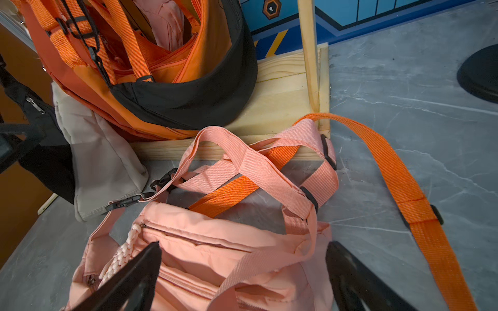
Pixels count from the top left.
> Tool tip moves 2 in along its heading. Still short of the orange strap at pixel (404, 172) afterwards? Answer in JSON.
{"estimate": true}
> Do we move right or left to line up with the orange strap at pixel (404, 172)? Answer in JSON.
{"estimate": "right"}
